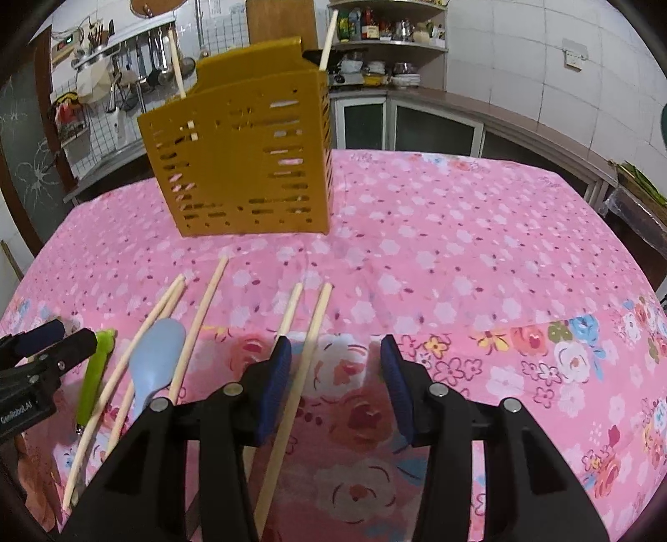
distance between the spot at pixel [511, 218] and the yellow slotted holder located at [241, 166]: 26.2 centimeters
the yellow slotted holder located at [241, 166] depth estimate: 17.2 centimeters
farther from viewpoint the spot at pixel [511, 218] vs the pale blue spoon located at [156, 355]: The spot at pixel [511, 218]
